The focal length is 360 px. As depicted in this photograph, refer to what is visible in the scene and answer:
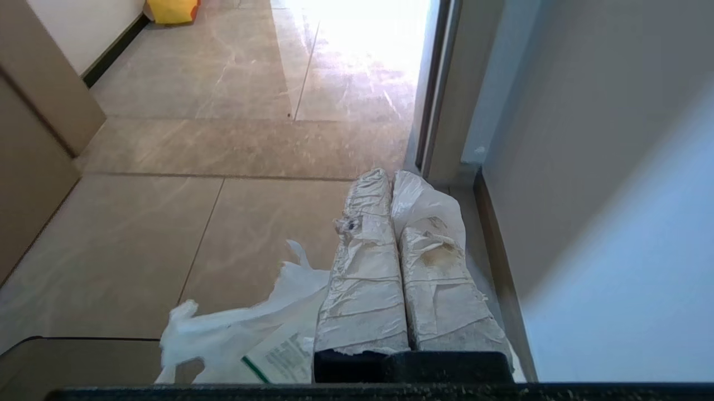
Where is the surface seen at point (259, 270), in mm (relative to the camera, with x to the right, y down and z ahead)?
(-231, 162, 842)

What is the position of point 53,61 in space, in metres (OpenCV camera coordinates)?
(-0.848, -0.389, 0.990)

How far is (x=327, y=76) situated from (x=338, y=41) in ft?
0.888

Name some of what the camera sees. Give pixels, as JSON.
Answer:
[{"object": "trash bag", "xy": [245, 328]}]

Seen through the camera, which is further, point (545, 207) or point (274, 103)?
point (274, 103)

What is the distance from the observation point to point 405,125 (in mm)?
1174

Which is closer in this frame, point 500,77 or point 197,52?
point 500,77

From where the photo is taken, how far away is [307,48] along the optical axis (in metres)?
1.487

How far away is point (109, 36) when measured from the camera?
1.427 metres

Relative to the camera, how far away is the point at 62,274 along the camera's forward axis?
2.743ft

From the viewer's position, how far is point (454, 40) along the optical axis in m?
0.692

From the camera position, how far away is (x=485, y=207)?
2.952 feet

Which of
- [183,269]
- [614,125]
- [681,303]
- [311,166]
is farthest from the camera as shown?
[311,166]

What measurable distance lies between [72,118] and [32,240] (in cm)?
37.9

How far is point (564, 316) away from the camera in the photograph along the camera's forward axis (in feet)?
1.823

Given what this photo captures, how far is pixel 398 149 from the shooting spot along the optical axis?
1099mm

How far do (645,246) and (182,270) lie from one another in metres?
0.868

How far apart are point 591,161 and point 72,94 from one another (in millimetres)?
1319
